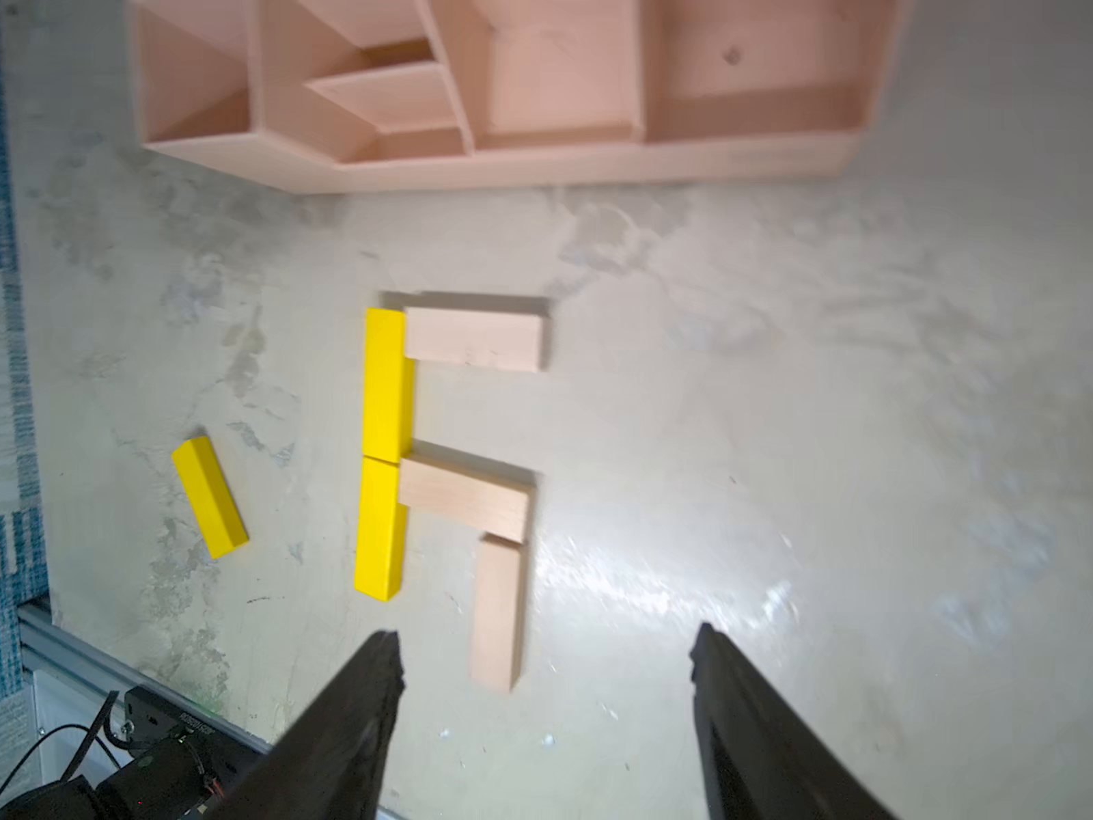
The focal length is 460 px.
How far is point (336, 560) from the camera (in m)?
0.35
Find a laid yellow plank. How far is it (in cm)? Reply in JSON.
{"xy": [382, 519], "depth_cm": 30.8}
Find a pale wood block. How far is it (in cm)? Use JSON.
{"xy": [459, 337], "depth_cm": 27.0}
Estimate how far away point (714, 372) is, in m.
0.23
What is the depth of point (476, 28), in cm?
20.6
